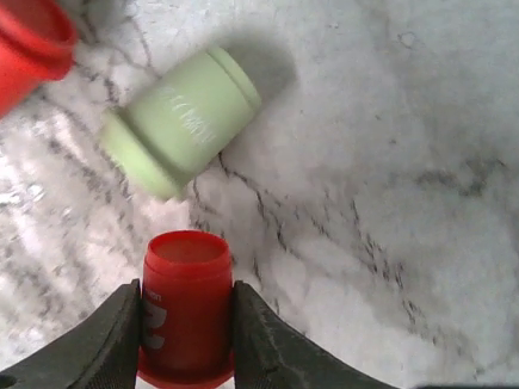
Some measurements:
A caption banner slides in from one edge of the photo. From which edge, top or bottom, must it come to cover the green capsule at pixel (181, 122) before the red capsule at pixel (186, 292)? top
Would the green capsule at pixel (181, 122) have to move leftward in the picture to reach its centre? no
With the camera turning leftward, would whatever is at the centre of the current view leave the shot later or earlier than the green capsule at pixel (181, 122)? earlier
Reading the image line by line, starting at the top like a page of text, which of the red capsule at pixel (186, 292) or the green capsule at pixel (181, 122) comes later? the red capsule
